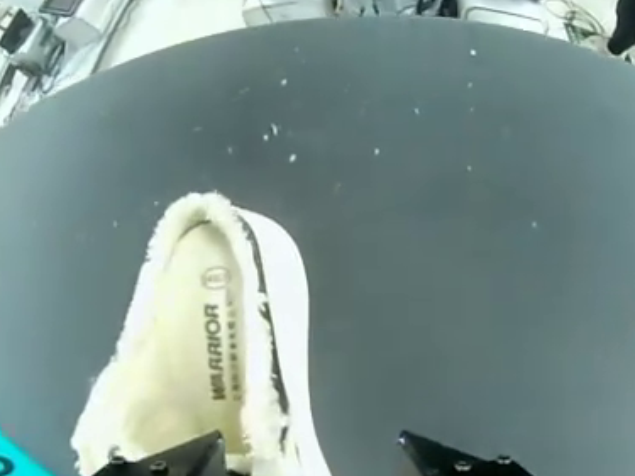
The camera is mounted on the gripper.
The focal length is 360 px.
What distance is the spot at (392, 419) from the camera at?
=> 16.8 cm
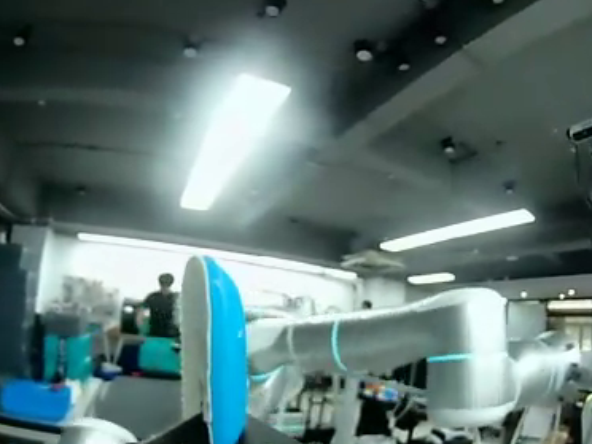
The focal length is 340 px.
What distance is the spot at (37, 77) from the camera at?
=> 203.5 cm
